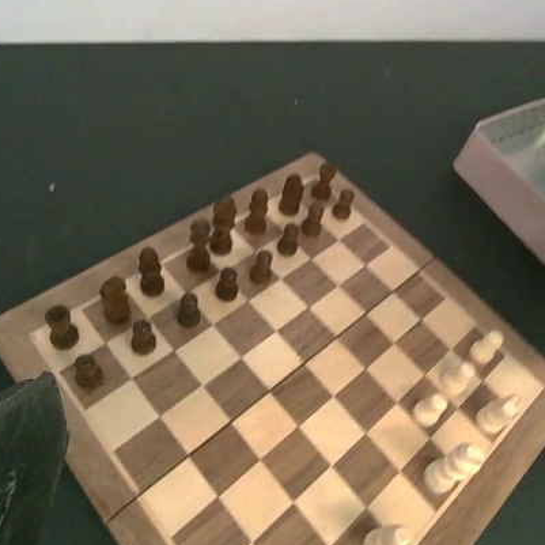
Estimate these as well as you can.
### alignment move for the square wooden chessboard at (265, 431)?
2.9 centimeters left, then 17.7 centimeters down

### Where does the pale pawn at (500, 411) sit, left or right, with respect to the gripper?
right

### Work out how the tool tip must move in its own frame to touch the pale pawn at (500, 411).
11.6 centimeters right, then 17.2 centimeters down, then 17.6 centimeters forward

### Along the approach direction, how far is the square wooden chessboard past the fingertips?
roughly 16.3 centimeters

